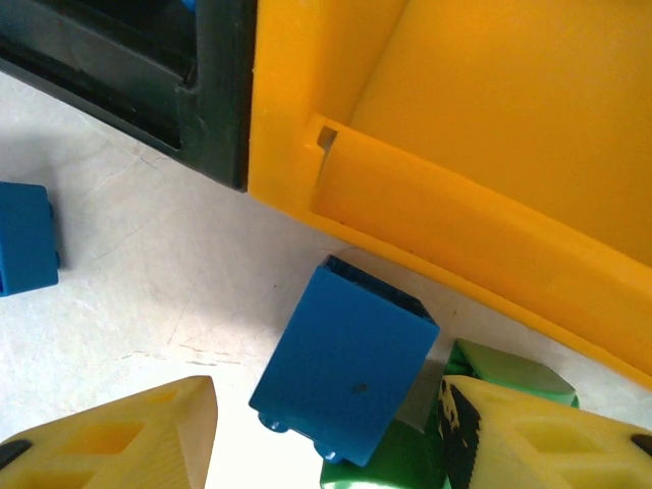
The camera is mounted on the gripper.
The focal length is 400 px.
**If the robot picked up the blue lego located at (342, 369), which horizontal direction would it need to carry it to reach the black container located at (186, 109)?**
left

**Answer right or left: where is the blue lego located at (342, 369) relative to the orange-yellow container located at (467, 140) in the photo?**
left

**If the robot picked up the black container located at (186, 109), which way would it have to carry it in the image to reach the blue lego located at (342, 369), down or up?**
down

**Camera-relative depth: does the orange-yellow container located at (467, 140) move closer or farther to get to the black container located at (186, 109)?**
closer

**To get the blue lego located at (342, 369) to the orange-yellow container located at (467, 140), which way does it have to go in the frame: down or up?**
up

